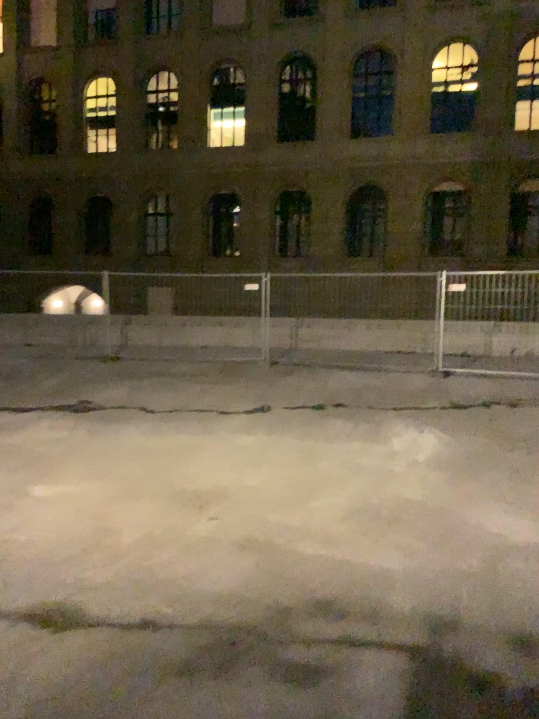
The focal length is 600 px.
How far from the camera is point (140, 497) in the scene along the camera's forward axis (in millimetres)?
4648

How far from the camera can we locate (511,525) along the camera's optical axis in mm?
4020

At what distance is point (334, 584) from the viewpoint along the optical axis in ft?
10.8

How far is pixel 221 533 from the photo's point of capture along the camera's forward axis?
13.1 feet

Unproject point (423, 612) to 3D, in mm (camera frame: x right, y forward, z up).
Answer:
(769, 2975, -1288)

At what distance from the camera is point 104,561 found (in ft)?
11.8

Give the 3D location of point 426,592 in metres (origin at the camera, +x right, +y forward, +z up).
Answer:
(0.84, 3.18, -1.27)

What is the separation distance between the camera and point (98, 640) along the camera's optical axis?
2.77 metres

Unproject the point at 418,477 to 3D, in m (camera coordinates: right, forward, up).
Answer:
(1.23, 4.94, -1.03)

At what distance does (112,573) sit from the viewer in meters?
3.44

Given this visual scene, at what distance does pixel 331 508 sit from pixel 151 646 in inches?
78.6

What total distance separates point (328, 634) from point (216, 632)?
526 millimetres

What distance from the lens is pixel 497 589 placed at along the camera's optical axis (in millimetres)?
3180

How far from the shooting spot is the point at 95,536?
3934 millimetres

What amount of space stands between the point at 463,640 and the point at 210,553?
1579 mm
